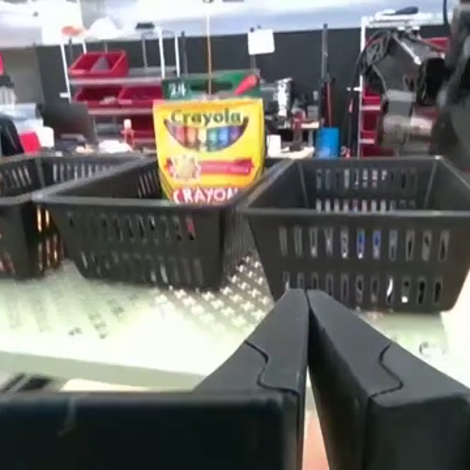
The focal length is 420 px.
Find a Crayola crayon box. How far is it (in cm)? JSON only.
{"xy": [208, 131], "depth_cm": 28.8}
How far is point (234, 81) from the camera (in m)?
0.30
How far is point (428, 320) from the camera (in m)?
0.20
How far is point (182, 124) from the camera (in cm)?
28.8
